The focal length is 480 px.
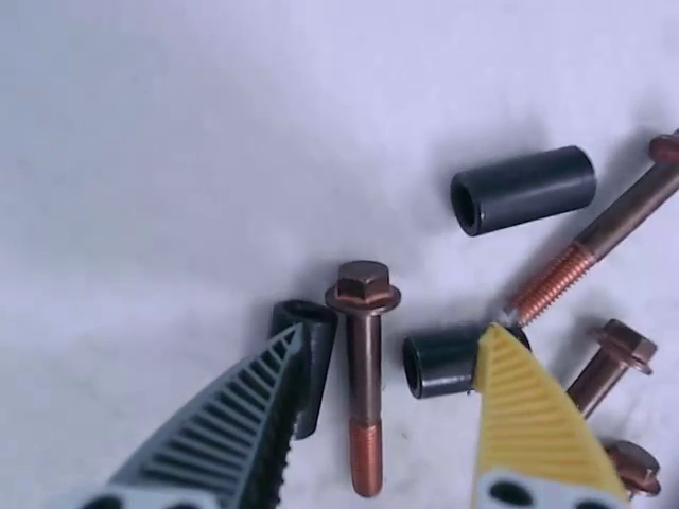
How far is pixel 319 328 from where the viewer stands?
0.417ft

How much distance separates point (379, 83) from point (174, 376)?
0.328ft

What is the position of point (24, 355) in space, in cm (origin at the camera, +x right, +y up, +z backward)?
(-8.4, -2.7, -12.8)

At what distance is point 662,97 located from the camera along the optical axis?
0.146m

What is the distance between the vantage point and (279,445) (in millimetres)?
95

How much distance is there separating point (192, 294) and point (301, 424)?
0.154 ft

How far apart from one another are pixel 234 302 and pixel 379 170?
0.182 ft

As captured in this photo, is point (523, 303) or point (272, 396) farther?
point (523, 303)

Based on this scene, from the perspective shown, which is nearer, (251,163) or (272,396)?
(272,396)

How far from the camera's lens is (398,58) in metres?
0.131

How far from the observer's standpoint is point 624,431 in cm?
16.9

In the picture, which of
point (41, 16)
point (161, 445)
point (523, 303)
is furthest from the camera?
point (523, 303)

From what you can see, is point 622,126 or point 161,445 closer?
point 161,445

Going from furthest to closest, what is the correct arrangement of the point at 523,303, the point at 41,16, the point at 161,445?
the point at 523,303 > the point at 41,16 > the point at 161,445

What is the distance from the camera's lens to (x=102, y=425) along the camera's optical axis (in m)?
0.135

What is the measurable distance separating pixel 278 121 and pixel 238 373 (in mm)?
66

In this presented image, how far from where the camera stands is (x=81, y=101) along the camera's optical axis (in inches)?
4.71

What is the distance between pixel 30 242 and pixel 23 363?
3.3cm

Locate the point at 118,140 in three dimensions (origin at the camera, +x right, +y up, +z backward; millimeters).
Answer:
(-57, 30, -123)

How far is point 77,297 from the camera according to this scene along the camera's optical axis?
128 mm

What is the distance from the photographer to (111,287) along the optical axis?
0.424 ft

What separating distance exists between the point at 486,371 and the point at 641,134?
0.097m

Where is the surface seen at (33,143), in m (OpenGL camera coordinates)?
(-0.076, 0.028, -0.119)
